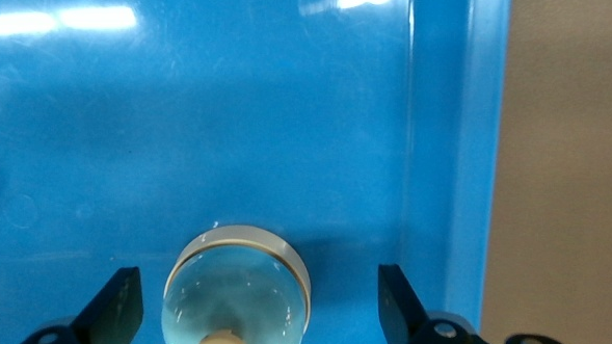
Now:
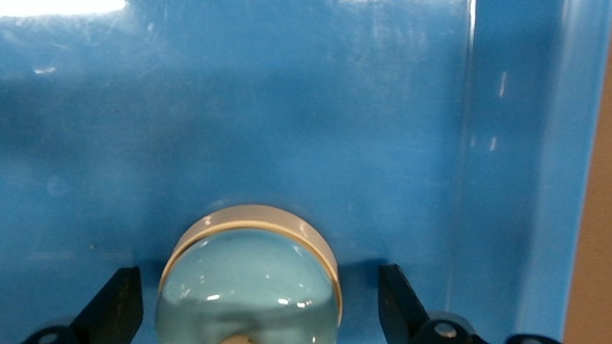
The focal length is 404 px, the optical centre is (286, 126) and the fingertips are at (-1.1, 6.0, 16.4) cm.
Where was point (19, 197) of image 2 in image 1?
[54, 220]
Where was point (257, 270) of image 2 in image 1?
[240, 278]
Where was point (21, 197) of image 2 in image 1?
[56, 220]
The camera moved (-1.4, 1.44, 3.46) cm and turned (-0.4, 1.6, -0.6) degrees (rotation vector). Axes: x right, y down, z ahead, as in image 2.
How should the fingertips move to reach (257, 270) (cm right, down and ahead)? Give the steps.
Same point in image 1: (240, 278)
Lens distortion: small
Without the rotation = (240, 278) rotated by (0.4, -1.6, 0.6) degrees = (227, 275)
Parallax in x = 227 − 257 = -30 px
Pixels from centre = 227 − 286 = -59 px
Depth = (focal length × move right − pixels from centre × move ahead) ÷ parallax = (404 × (-1.4) − (-59) × 3.46) ÷ (-30) = (-565.6 − (-204.14)) ÷ (-30) = -361.46 ÷ (-30) = 12.0 cm
Right of the camera = (x − centre x) × depth ÷ focal length = (257 − 286) × 12.0 ÷ 404 = -0.9 cm
Down from the camera = (y − centre y) × depth ÷ focal length = (270 − 126) × 12.0 ÷ 404 = 4.3 cm
From the fingertips = (right, down, depth) − fingertips = (-0.9, 4.3, 12.0) − (-1.1, 6.0, 16.4) = (0.2, -1.7, -4.4) cm
Would the fingertips close on that exact spot? no
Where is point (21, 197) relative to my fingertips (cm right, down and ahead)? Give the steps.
Same point in image 1: (56, 220)
Lens distortion: small
Without the rotation = (56, 220) rotated by (0.4, -1.6, 0.6) degrees = (40, 216)
Parallax in x = 40 − 21 = 19 px
Pixels from centre = 40 − 286 = -246 px
Depth = (focal length × move right − pixels from centre × move ahead) ÷ parallax = (404 × (-1.4) − (-246) × 3.46) ÷ 19 = (-565.6 − (-851.16)) ÷ 19 = 285.56 ÷ 19 = 15.0 cm
Right of the camera ≈ -10.0 cm
Down from the camera ≈ 2.7 cm
From the fingertips = (right, down, depth) − fingertips = (-10.0, 2.7, 15.0) − (-1.1, 6.0, 16.4) = (-8.9, -3.3, -1.4) cm
Would the fingertips close on that exact spot? no
